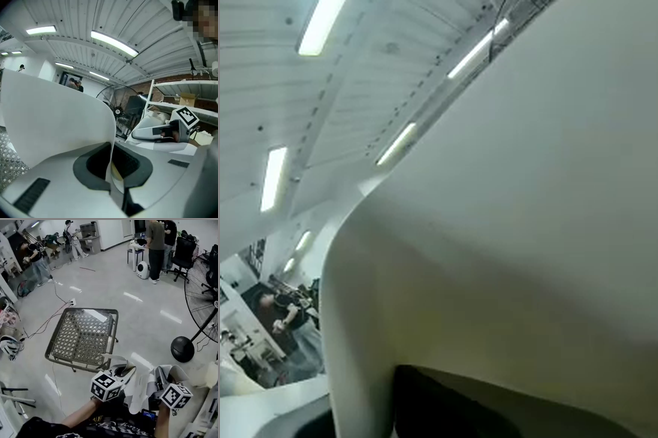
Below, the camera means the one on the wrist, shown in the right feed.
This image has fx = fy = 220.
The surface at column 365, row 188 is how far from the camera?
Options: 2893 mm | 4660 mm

4660 mm

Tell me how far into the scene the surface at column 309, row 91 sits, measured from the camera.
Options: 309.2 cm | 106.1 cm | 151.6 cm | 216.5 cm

216.5 cm

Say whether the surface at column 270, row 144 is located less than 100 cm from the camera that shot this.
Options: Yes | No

No

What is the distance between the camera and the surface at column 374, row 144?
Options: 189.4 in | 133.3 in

189.4 in

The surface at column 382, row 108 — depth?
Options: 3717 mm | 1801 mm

3717 mm

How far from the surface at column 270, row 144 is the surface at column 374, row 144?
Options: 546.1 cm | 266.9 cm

266.9 cm

